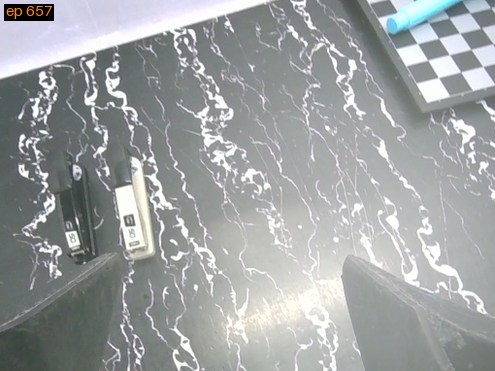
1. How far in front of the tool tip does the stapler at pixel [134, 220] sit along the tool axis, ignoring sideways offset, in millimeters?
approximately 218 mm
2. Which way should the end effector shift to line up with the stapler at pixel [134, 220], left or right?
left
